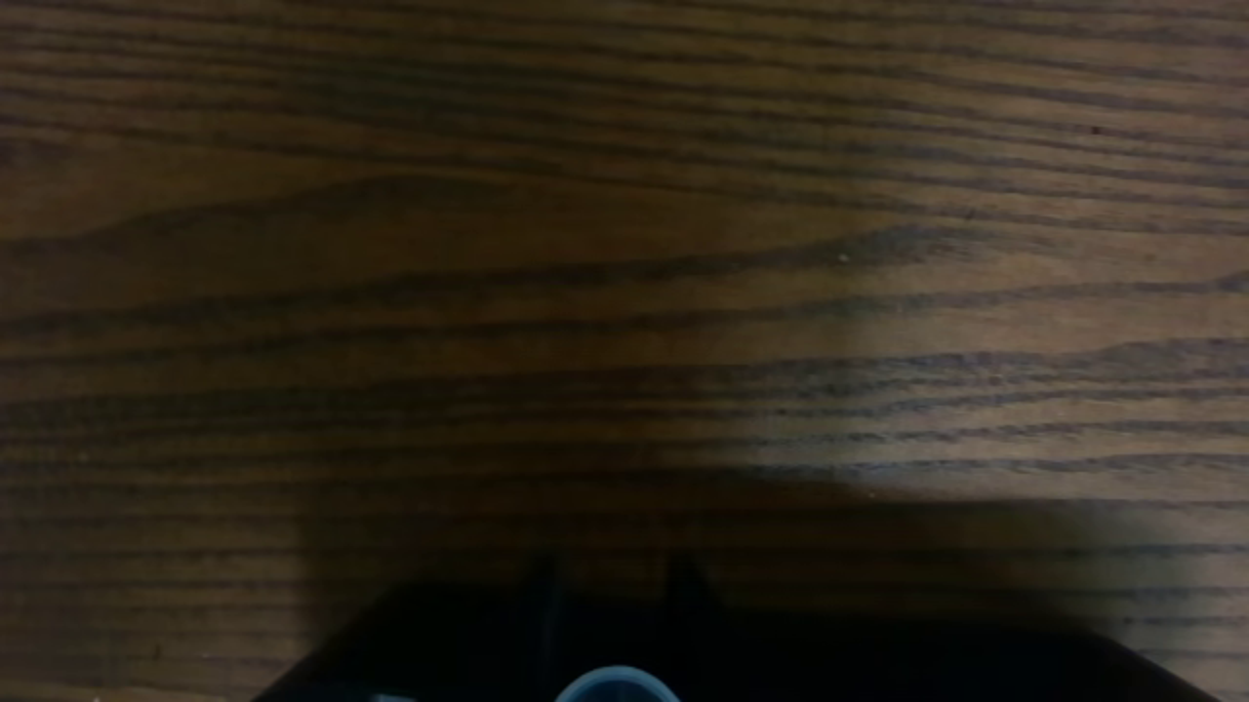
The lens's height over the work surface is 12.6 cm.
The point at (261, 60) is 0.0 cm above the work surface.
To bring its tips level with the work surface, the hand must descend 3.6 cm.
